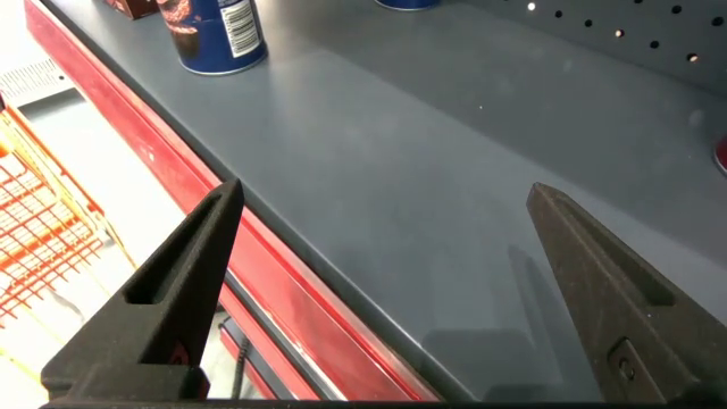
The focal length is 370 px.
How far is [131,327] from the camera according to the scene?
7.0cm

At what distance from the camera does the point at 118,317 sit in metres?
0.072

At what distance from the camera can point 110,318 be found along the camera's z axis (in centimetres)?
7.2

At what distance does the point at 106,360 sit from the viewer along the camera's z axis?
6.4 centimetres

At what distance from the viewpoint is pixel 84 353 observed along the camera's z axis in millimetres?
66

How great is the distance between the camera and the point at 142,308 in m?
0.074
